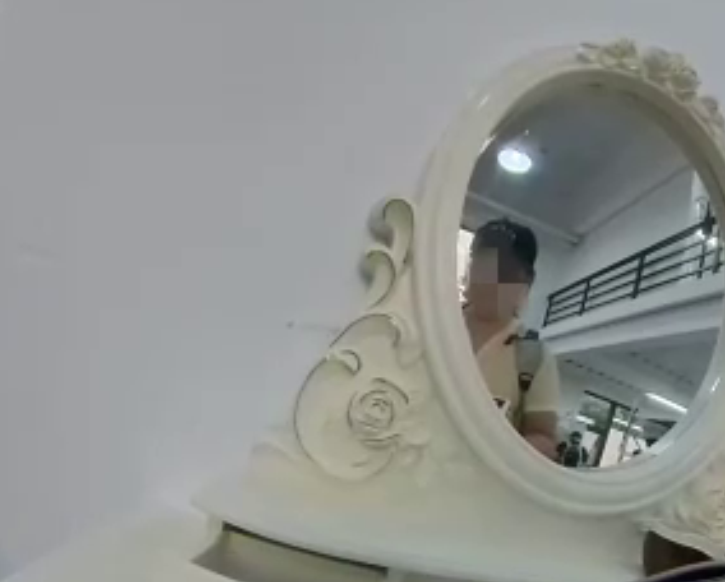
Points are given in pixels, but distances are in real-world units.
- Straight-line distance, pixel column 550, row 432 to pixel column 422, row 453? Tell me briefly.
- Around 167 millimeters, point to point.
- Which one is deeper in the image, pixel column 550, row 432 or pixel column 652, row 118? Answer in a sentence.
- It's pixel column 652, row 118.
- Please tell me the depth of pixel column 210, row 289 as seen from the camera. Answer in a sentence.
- The camera is 468 millimeters from pixel column 210, row 289.
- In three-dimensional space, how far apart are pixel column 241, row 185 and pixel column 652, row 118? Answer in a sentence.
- I get 596 millimeters.
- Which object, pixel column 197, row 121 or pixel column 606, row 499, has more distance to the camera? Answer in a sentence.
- Pixel column 197, row 121 is further away.
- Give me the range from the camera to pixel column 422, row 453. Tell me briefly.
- Looks like 381 millimeters.
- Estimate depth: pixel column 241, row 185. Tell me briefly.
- About 500 millimeters from the camera.
